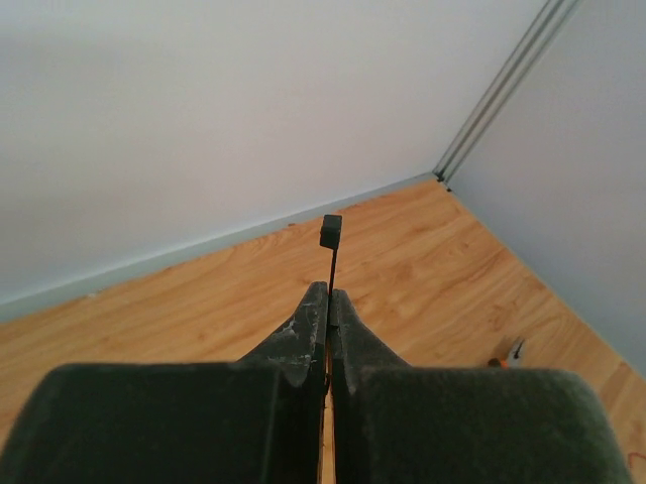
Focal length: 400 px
**Question:** Distance of the point at (30, 331) relative to the point at (16, 291)?
Options: 3.0 in | 1.9 in
**Answer:** 1.9 in

**Question:** Which of the point at (16, 291) and the point at (129, 269) is at the greater distance from the camera?
Options: the point at (129, 269) | the point at (16, 291)
**Answer:** the point at (129, 269)

**Question:** Is the point at (30, 331) less than 8.2 in away from where the picture was taken?
Options: No | Yes
**Answer:** No

**Question:** Which sits further from the lens, the point at (351, 125) or the point at (607, 170)?
Options: the point at (607, 170) | the point at (351, 125)
**Answer:** the point at (607, 170)

**Question:** What's the length of the vector from the point at (453, 274) to the point at (607, 170)?
Options: 12.0 in | 16.9 in
**Answer:** 12.0 in

**Question:** How far from the camera would you say the point at (398, 147) is?
Options: 13.7 in | 25.9 in | 49.0 in | 7.2 in
**Answer:** 25.9 in

**Question:** Could you estimate how far the point at (453, 274) is from the camera?
Options: 53.1 in | 251.8 in | 24.4 in | 115.7 in
**Answer:** 24.4 in

**Question:** Measure how far the point at (129, 269) and the point at (351, 125) are from each other.
Options: 23.1 in | 12.9 in
**Answer:** 12.9 in

